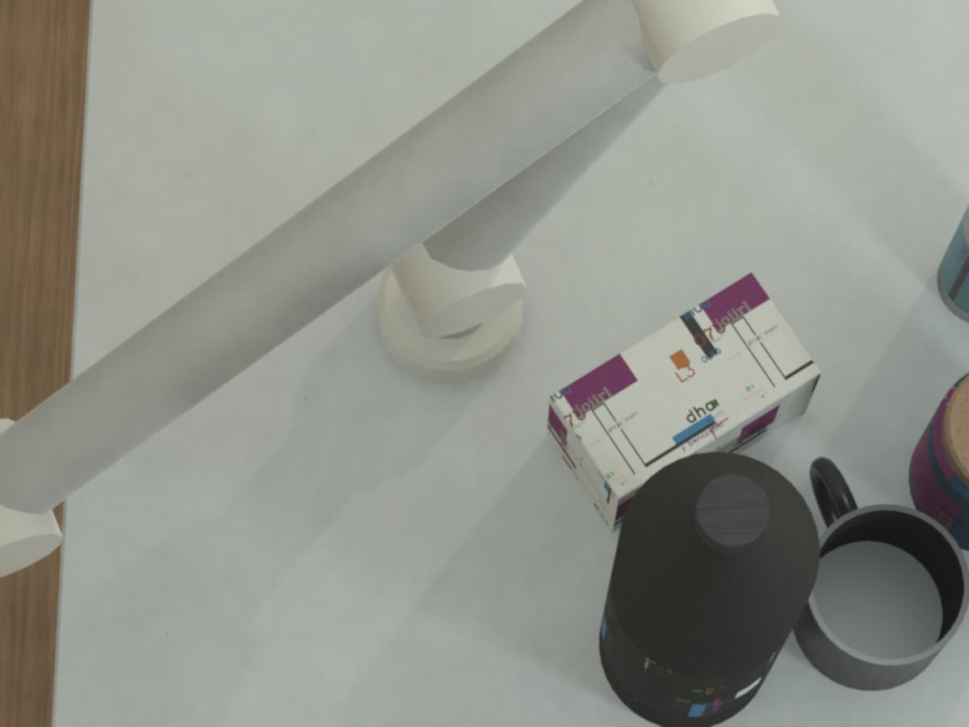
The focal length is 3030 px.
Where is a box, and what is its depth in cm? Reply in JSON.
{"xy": [682, 396], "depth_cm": 149.7}
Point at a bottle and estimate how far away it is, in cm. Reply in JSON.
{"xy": [705, 587], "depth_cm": 127.9}
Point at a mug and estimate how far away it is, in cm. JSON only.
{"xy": [878, 590], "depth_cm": 154.7}
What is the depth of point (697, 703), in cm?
144.8
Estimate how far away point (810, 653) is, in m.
1.52
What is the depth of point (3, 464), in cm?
143.1
